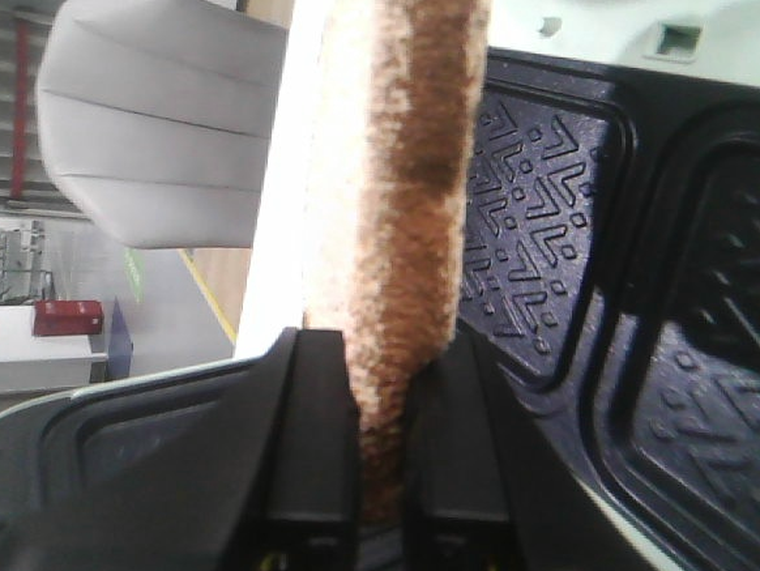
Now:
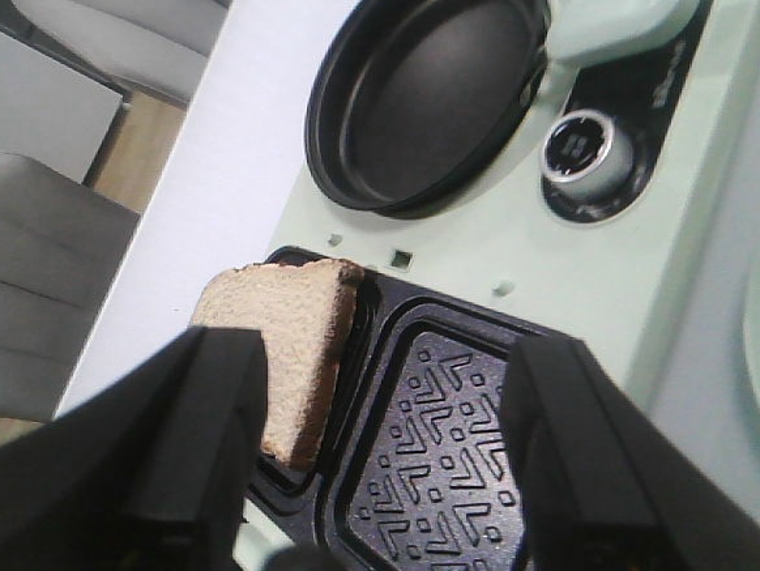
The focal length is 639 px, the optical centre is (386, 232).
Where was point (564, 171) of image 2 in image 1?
out of view
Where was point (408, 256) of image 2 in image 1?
[691, 34]
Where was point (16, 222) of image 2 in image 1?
[179, 60]
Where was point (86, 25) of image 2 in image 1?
out of view
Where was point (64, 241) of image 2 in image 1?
[227, 72]
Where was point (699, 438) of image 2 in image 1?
out of view
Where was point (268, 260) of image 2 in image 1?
hidden
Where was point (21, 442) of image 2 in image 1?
on the gripper
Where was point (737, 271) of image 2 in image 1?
out of view
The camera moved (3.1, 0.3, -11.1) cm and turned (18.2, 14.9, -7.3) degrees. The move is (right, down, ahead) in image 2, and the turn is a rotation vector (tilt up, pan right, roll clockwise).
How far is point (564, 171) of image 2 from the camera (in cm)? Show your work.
Match in image 1: out of view, so can't triangulate
Depth ≈ 26.8 cm
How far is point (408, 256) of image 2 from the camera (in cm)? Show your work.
Match in image 1: (691, 34)
Lens distortion: small
With the camera's turn undone = (691, 34) rotated by (-18.2, -14.9, 7.3) degrees = (506, 276)
Parallax in x = 506 - 408 = 98 px
Pixels from centre = 506 - 386 = 120 px
Depth = (focal length * move right - pixels from centre * move ahead) / parallax = (639 * 3.1 - 120 * (-11.1)) / 98 = (1980.9 - (-1332)) / 98 = 3312.9 / 98 = 33.8 cm
